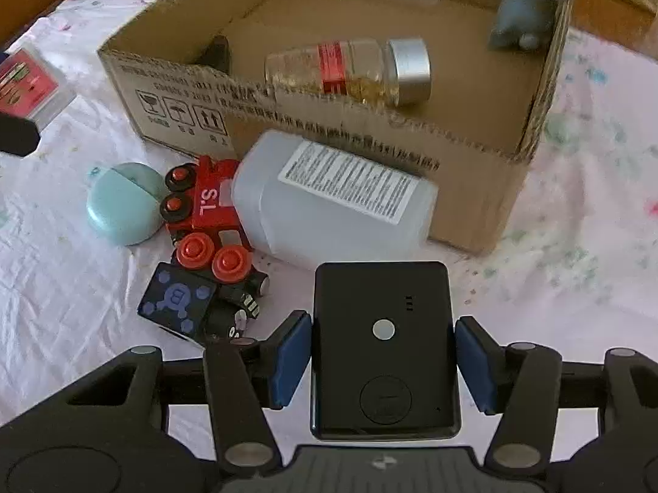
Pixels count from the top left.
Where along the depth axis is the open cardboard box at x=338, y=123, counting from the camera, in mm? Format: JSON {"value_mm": 194}
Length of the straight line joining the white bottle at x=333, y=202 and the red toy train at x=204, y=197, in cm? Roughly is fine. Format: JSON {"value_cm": 8}
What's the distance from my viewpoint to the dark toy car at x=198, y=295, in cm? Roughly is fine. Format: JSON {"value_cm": 19}
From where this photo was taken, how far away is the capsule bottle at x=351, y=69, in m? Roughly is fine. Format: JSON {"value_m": 0.24}
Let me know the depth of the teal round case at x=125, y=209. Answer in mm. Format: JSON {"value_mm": 226}
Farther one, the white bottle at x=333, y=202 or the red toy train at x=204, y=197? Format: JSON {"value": "red toy train"}
